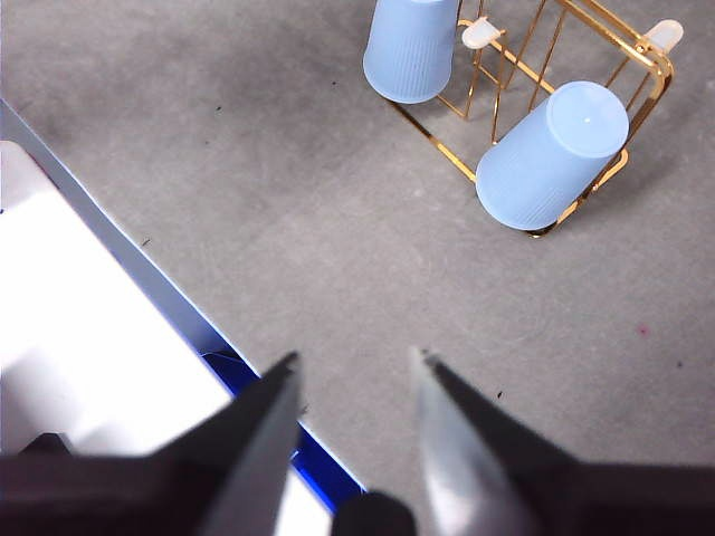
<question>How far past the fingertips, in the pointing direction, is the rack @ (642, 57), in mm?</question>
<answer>242 mm</answer>
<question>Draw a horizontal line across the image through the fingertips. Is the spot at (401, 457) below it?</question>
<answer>yes</answer>
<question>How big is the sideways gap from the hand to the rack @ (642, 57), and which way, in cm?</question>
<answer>17.5 cm to the right</answer>
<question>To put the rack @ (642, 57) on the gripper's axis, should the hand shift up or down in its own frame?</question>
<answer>up</answer>
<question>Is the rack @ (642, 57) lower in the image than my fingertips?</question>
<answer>no</answer>
